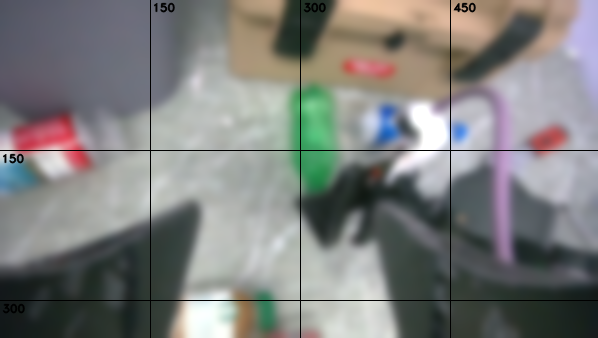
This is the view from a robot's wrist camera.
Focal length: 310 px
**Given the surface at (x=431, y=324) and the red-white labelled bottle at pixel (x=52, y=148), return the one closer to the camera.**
the surface at (x=431, y=324)

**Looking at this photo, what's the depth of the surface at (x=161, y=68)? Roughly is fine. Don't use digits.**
thirty-six centimetres

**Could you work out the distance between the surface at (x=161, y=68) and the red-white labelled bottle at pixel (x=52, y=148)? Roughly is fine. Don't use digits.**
fourteen centimetres

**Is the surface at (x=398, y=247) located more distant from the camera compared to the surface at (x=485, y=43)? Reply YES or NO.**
NO

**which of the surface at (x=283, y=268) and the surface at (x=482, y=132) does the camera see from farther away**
the surface at (x=482, y=132)

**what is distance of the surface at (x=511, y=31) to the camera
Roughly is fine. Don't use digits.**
thirty-five centimetres

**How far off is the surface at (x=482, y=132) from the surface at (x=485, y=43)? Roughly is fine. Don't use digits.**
twenty-three centimetres

